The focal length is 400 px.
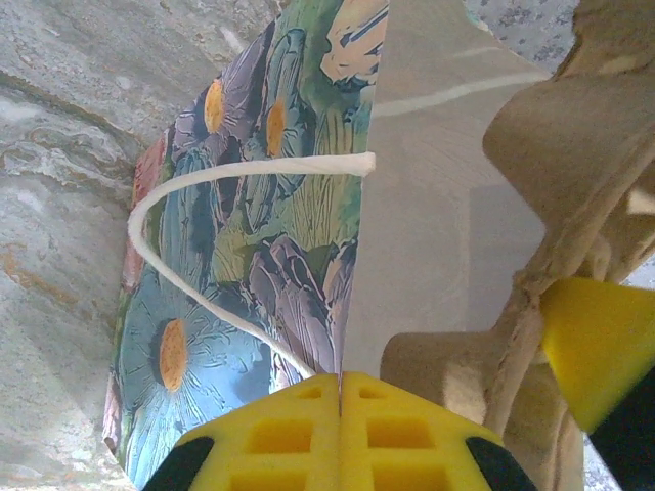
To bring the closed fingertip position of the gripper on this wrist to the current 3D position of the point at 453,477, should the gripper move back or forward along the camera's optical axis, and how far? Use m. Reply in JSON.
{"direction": "back", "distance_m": 0.038}

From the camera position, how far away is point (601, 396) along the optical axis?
0.266ft

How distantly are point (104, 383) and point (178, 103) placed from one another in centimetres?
23.0

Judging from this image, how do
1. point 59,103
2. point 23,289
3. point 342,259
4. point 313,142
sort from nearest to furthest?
point 342,259
point 313,142
point 23,289
point 59,103

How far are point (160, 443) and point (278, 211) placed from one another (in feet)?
0.470

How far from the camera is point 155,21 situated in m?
0.336

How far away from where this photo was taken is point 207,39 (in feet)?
1.188

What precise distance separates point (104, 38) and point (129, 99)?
1.94 inches

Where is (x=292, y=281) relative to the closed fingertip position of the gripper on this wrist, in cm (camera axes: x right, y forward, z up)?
(-1.4, 3.2, 2.4)

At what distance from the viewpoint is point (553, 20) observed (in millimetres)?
649

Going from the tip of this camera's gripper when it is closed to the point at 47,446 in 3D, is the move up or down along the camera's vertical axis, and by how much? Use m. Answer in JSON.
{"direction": "down", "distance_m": 0.100}

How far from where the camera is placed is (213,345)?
16.4 centimetres

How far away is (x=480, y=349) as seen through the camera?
0.100 m

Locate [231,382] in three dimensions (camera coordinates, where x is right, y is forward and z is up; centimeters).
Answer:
(-3.8, 14.9, -5.1)

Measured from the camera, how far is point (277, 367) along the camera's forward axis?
0.415ft

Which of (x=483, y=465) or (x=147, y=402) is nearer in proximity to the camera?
(x=483, y=465)

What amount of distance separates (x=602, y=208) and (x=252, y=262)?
10.7 cm

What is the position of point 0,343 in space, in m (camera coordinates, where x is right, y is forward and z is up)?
(-0.216, 0.258, -0.063)

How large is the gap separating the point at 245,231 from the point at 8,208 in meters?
0.217

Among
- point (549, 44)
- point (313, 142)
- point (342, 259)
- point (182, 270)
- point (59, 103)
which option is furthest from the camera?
point (549, 44)

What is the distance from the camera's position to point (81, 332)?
0.285 meters

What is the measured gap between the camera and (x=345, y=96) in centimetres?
12.0

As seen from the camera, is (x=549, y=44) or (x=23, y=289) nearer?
(x=23, y=289)

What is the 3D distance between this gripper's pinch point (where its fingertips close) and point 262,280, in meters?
0.058

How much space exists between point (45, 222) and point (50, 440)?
14.9 centimetres

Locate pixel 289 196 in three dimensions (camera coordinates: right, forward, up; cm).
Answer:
(-1.4, 13.2, 1.6)

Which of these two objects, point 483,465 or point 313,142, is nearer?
point 483,465
